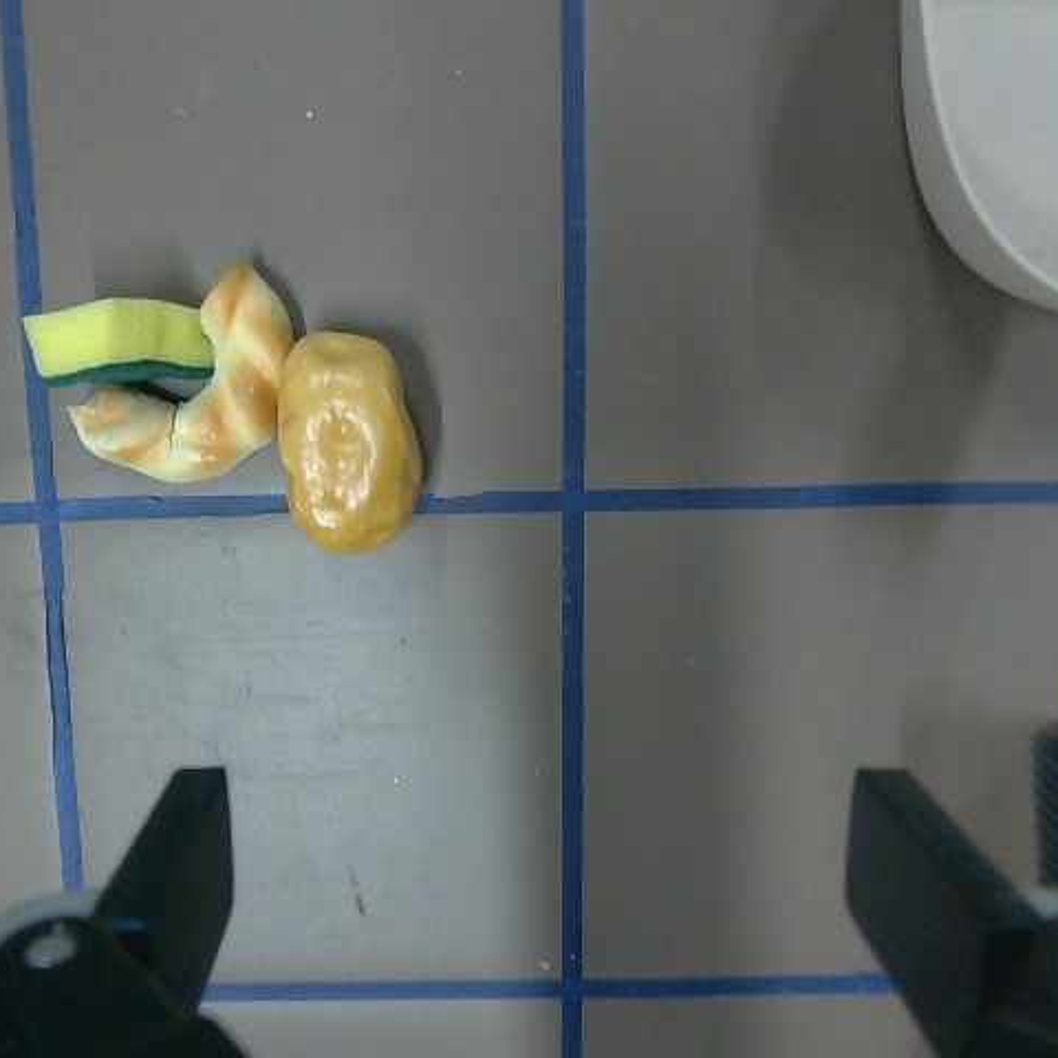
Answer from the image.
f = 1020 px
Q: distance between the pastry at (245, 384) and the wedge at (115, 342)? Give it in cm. approx. 5.4 cm
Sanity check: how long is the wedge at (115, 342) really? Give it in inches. approx. 2.8 in
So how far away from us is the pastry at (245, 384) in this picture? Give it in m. approx. 0.428 m
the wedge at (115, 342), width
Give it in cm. approx. 3.3 cm
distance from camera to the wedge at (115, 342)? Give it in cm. approx. 40.1 cm
